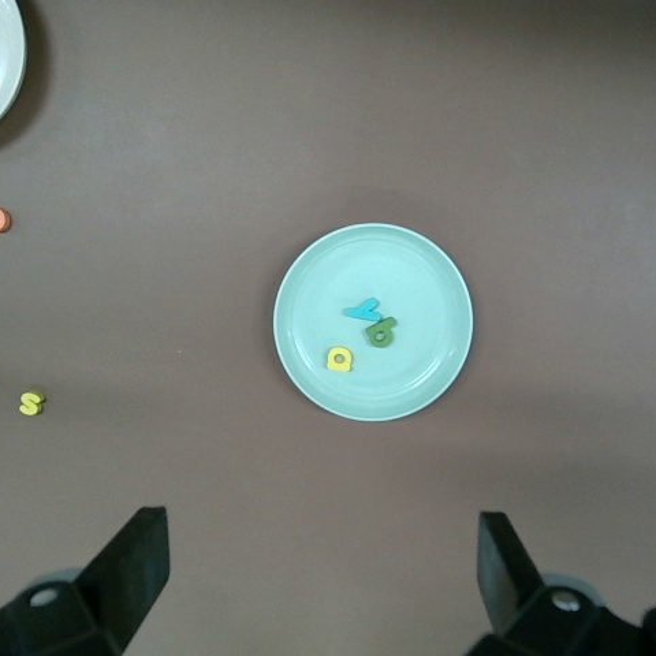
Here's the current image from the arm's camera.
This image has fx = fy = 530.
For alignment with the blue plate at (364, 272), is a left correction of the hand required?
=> no
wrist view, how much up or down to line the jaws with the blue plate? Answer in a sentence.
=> Measured in the wrist cam image, the blue plate's vertical distance from the end effector's aim line is 7.4cm up.
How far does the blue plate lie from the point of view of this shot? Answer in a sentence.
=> From the lens, the blue plate is about 53.6cm away.
